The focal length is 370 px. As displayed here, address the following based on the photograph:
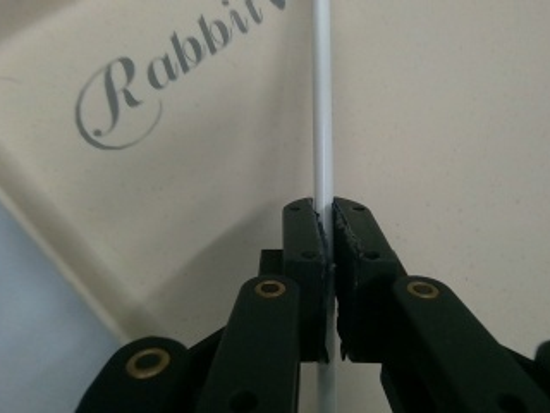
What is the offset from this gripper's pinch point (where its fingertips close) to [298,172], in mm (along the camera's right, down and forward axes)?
(-6, -20, 23)

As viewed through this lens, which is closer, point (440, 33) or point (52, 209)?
point (52, 209)

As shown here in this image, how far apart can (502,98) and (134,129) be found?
0.490 feet

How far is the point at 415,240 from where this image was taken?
131mm

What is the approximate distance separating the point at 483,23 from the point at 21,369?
221mm

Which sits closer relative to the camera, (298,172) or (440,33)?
(298,172)

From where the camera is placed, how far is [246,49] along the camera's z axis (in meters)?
0.15

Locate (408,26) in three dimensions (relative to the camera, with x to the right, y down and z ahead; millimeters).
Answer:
(59, -79, 161)

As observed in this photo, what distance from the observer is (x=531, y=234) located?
5.35 inches

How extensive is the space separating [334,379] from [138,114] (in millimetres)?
110

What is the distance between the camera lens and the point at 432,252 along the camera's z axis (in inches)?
5.14

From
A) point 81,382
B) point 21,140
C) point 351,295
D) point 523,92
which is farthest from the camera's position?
point 523,92

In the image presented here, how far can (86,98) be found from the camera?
13.8 cm

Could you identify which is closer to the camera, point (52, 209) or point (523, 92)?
point (52, 209)

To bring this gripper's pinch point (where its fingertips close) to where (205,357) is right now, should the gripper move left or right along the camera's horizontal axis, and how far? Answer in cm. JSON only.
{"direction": "left", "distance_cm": 2.6}

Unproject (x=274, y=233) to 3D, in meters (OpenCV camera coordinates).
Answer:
(0.000, 0.009, 0.128)

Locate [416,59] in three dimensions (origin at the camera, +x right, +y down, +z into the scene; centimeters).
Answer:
(6.1, -6.3, 15.6)

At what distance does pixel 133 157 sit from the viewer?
5.21 inches

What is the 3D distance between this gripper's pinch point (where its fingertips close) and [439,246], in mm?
49

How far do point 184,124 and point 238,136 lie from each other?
0.065 feet

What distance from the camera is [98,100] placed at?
0.452ft

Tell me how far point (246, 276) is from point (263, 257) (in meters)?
0.04

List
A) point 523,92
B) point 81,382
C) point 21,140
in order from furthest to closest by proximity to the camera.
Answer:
point 523,92 > point 21,140 > point 81,382

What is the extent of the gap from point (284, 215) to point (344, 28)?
103 millimetres

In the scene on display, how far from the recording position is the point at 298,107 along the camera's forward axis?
144 mm

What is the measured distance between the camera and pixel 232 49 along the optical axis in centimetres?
15.0

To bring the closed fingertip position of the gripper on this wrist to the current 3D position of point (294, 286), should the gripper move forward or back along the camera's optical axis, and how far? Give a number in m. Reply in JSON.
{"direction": "back", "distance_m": 0.042}
